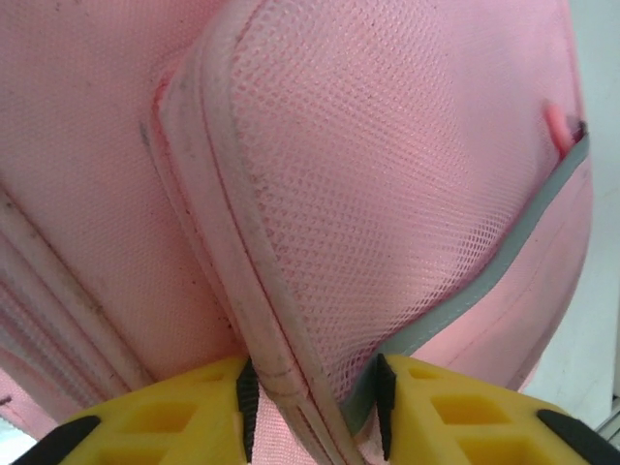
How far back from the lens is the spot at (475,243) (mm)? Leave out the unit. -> 111
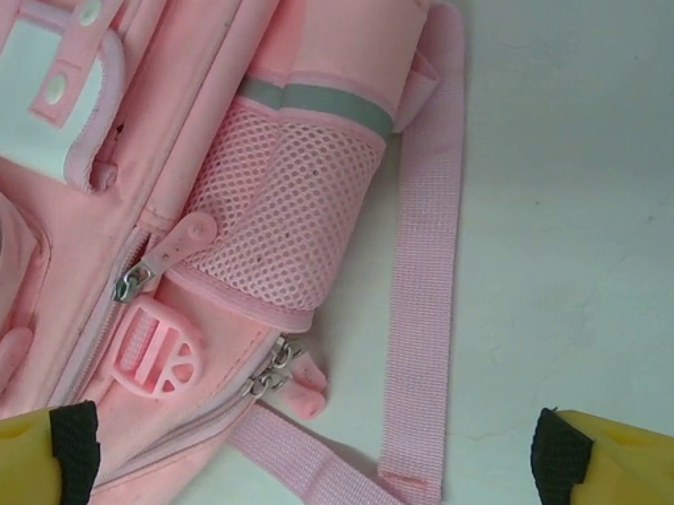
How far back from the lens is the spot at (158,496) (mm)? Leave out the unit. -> 227
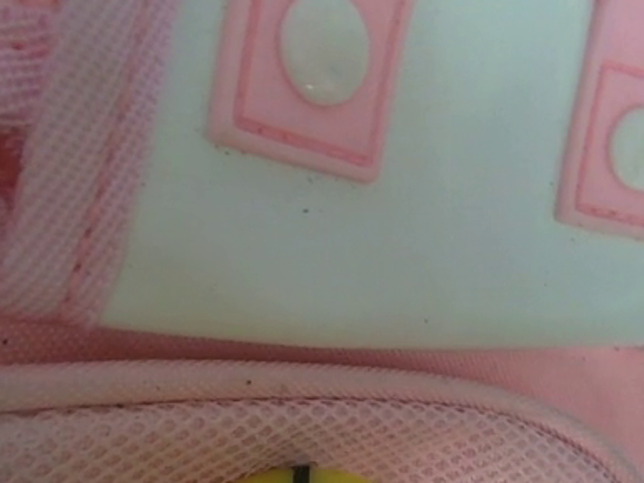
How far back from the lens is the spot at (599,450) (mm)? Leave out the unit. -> 99
